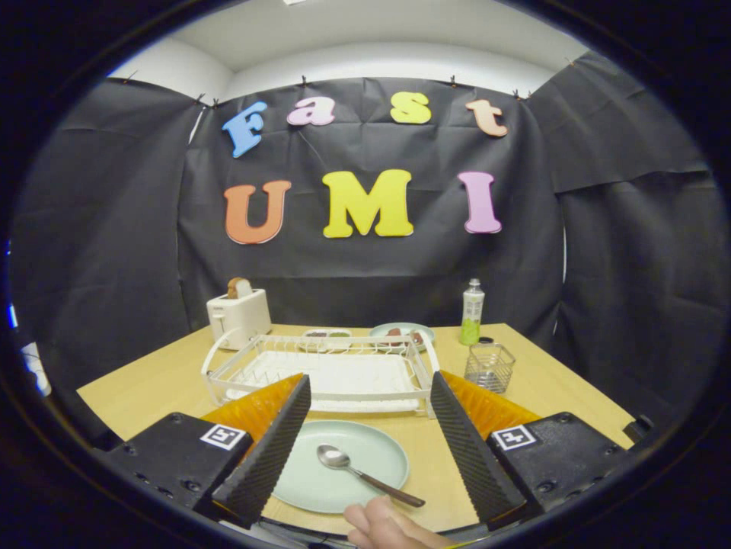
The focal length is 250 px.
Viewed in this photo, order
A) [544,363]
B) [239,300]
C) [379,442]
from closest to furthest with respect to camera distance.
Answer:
[379,442], [544,363], [239,300]

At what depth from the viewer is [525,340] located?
0.629m

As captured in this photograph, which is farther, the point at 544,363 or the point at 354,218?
the point at 354,218

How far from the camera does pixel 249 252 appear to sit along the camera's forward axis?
0.947 metres

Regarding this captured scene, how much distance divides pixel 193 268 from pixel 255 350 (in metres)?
0.650

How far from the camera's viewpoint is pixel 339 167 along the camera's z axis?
92.3cm

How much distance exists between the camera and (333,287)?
3.157ft

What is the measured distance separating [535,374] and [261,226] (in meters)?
1.090

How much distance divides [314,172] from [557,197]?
1137 millimetres

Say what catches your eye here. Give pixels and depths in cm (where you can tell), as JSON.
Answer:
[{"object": "small wire basket", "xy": [490, 368]}, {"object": "wooden table", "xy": [154, 385]}, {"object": "green bottle", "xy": [472, 312], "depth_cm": 64.5}, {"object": "white dish rack", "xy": [325, 371], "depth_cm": 50.9}, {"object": "small dish", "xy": [327, 334]}, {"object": "white toaster", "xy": [239, 314], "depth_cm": 59.5}]

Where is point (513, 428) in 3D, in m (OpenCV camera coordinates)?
(0.054, 0.064, 0.059)

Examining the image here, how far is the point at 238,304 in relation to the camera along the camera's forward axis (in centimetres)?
59.6

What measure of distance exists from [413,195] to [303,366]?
806 mm

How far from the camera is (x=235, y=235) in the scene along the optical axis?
3.067ft

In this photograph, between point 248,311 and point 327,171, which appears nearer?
point 248,311

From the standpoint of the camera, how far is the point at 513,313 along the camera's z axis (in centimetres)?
92.4

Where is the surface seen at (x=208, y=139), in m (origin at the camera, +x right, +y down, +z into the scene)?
(-0.819, -0.802, 0.869)

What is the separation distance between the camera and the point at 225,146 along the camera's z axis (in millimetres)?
885
